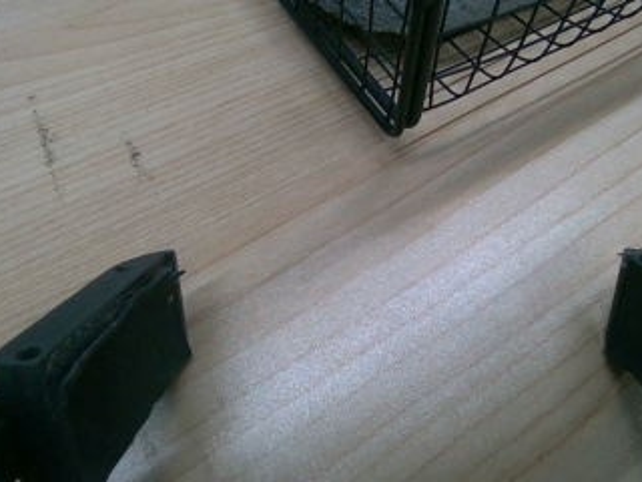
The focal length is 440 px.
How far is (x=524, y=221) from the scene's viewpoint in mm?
107

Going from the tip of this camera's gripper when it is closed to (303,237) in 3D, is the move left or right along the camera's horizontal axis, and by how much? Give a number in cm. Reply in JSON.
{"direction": "left", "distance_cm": 2.1}

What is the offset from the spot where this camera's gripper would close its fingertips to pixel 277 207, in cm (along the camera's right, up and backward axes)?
(-2.8, 1.6, -0.1)

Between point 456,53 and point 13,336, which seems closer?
point 13,336

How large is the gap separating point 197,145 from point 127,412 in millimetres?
76

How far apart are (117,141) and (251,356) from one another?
0.074 meters

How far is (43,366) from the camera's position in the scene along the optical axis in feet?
0.176

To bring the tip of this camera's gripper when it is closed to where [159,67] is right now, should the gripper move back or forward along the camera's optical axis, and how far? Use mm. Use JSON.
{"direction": "forward", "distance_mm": 27}

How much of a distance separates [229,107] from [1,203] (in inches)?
2.57

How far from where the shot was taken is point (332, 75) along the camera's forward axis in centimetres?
13.4

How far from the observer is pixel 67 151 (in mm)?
126

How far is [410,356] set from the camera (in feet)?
0.309

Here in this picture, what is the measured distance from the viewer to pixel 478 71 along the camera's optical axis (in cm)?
13.1

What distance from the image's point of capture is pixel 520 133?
120 millimetres

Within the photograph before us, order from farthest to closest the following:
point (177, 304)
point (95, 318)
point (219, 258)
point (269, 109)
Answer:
point (269, 109)
point (219, 258)
point (177, 304)
point (95, 318)

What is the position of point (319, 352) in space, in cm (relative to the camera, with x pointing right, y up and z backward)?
(0.0, -2.5, -9.6)

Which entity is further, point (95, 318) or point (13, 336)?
point (13, 336)

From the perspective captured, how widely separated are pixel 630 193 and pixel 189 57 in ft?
0.443

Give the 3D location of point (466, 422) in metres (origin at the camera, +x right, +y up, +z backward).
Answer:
(0.030, -0.037, -0.087)

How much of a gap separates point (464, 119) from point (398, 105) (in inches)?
1.20

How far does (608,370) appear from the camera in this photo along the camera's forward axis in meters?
0.090

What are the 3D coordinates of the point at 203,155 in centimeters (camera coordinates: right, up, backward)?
(-3.2, 2.4, -12.3)

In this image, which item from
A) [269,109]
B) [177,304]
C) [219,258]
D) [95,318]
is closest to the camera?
[95,318]

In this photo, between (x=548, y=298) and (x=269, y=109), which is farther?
(x=269, y=109)

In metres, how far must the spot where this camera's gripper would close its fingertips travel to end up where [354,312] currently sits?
0.018

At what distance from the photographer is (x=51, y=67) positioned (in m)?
0.142
